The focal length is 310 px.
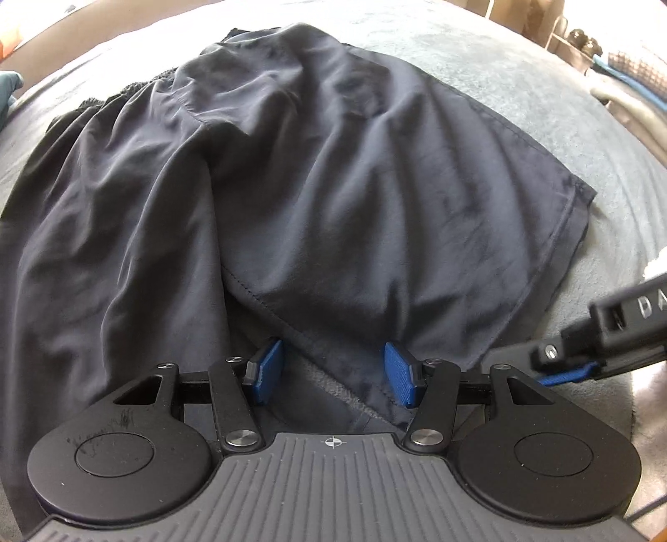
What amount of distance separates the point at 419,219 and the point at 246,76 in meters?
0.19

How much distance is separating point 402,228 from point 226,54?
0.746ft

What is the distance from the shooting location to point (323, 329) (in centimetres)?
14.6

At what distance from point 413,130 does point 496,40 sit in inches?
21.47

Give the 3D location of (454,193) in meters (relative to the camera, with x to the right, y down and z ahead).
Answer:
(0.080, -0.050, 0.192)

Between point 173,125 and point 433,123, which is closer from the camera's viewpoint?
point 173,125

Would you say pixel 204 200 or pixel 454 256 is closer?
pixel 204 200

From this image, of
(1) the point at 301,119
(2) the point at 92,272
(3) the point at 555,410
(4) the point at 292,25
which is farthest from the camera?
(4) the point at 292,25

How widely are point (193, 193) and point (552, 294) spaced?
8.80 inches

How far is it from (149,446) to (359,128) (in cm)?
22.1

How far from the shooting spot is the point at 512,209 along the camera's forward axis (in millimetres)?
191

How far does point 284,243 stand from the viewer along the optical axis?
15.2 centimetres

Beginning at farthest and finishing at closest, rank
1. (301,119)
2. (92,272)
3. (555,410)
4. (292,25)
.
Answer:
(292,25) → (301,119) → (92,272) → (555,410)

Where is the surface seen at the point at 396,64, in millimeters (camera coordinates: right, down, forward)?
(65, -221, 276)

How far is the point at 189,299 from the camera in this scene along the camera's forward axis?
124mm

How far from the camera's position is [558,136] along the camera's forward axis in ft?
0.87

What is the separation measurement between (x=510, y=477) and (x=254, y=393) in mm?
78

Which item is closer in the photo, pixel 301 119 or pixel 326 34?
pixel 301 119

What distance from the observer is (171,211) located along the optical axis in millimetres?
132

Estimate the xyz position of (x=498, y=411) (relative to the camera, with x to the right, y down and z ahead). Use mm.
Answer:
(39, 35, 61)

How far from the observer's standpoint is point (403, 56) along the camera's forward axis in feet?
1.05

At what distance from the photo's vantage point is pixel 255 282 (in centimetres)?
13.5

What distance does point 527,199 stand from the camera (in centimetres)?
20.1
